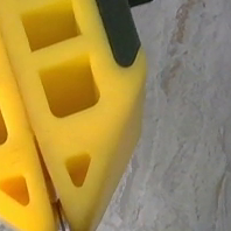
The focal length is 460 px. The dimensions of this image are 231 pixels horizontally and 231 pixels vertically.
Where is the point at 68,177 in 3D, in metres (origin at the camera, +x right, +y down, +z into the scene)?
(-0.009, 0.012, 0.085)

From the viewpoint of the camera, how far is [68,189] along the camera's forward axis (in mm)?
85

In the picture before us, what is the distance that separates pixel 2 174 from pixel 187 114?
0.253 m

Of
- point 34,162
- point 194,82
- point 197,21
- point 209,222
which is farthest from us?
point 197,21

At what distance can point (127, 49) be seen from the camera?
0.294 feet

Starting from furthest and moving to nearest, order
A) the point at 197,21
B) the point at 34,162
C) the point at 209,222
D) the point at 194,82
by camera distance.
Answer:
the point at 197,21 > the point at 194,82 > the point at 209,222 > the point at 34,162

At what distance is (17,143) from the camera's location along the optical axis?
84 mm

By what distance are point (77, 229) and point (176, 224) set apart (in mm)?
201

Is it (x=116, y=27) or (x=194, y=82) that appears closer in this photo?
(x=116, y=27)

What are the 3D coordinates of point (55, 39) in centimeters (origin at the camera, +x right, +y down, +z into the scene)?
(-1.2, -1.6, 9.4)

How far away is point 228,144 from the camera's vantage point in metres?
0.310

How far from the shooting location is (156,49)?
36.6cm

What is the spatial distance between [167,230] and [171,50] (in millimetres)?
151

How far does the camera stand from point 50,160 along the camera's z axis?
8.4cm

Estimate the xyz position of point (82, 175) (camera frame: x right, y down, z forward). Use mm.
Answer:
(-6, 12, 87)

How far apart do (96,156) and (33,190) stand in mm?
13

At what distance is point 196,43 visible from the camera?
14.53 inches

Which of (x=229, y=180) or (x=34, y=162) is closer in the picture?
(x=34, y=162)

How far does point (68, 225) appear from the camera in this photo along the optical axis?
0.085 metres

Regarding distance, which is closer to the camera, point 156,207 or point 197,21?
point 156,207

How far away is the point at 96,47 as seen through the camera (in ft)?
0.290

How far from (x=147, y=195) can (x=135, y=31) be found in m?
0.209
